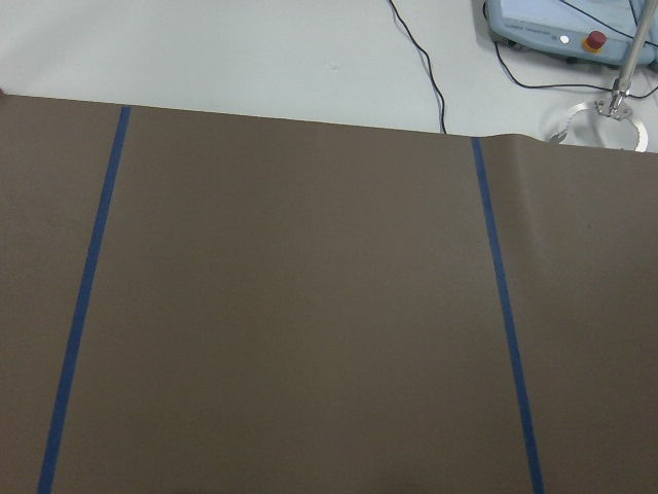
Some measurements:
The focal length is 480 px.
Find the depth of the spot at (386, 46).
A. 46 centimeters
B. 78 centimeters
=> B. 78 centimeters
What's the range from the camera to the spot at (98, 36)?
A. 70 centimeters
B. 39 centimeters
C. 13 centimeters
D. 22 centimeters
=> A. 70 centimeters
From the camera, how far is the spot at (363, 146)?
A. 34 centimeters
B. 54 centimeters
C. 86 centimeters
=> B. 54 centimeters
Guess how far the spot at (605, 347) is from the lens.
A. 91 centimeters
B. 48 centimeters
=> B. 48 centimeters
